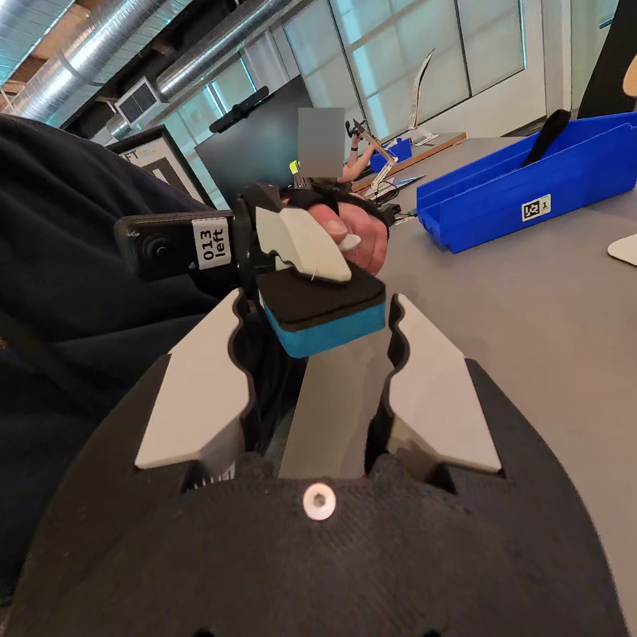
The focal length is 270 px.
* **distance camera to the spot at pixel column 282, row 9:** 3.42 m
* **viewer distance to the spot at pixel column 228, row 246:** 0.23 m
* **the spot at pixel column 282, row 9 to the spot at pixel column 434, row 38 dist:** 2.16 m
